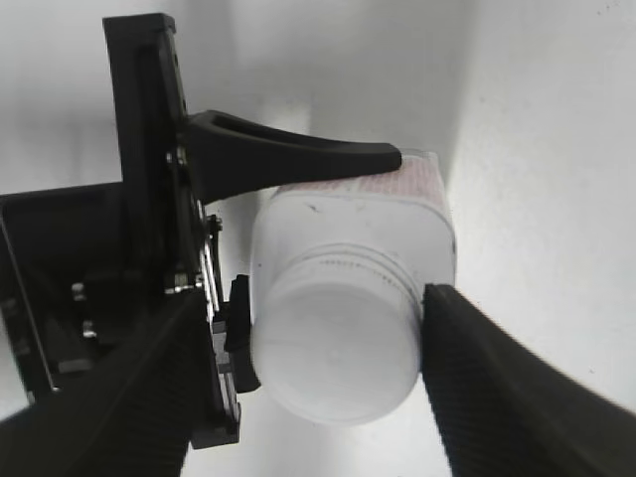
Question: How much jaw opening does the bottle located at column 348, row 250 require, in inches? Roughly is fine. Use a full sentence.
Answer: From the image, the width of the bottle located at column 348, row 250 is estimated at 2 inches.

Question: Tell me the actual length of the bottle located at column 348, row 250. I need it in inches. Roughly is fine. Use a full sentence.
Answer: The estimate for the length of the bottle located at column 348, row 250 is 3 inches.

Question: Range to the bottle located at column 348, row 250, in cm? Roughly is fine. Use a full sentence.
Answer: Seen from the camera, the bottle located at column 348, row 250 lies at a depth of 12 centimetres.

